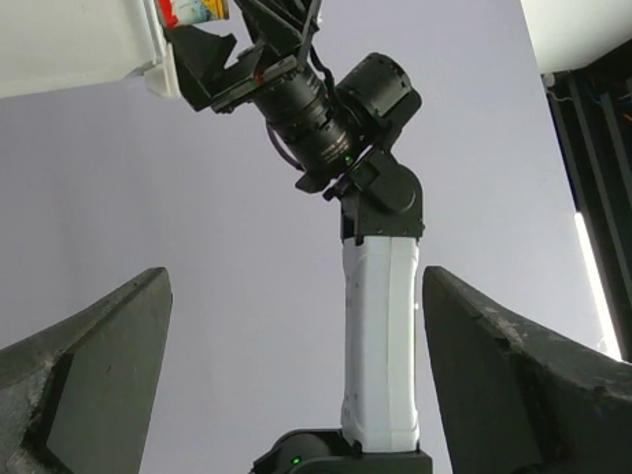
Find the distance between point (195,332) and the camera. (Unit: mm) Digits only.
746
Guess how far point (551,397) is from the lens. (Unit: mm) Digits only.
73
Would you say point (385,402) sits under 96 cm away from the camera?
Yep.
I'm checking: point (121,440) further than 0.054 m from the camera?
Yep.
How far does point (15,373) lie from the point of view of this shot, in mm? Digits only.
79
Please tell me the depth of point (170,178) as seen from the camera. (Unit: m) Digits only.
0.764
